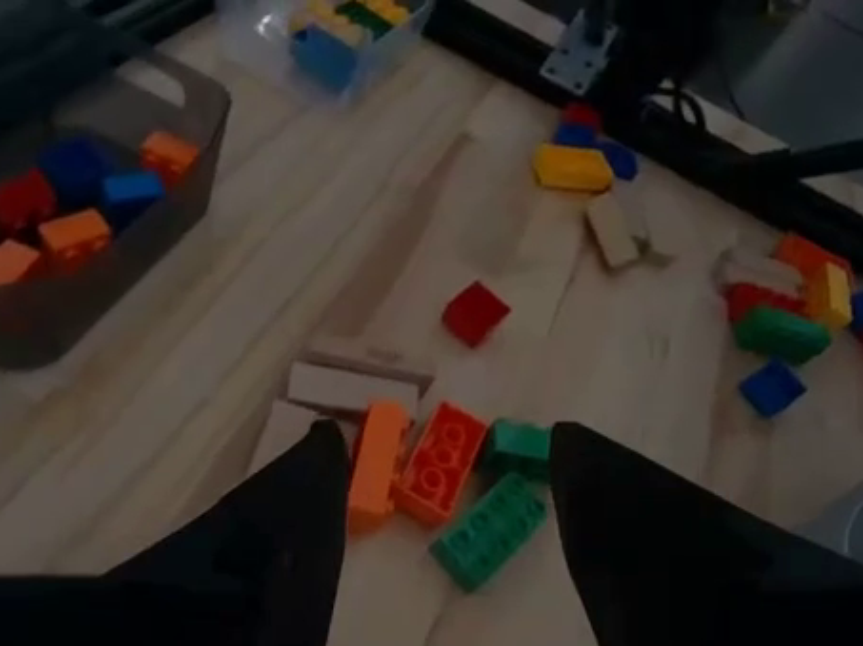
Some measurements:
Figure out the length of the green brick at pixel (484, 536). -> Maybe 6.3 centimeters.
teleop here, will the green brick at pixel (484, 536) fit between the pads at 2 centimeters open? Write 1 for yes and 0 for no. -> 0
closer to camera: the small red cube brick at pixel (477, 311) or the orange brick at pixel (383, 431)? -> The nearer one is the orange brick.
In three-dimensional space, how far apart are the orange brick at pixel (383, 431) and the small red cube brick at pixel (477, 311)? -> approx 12.0 centimeters
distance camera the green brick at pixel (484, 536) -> I'd estimate 32.4 centimeters.
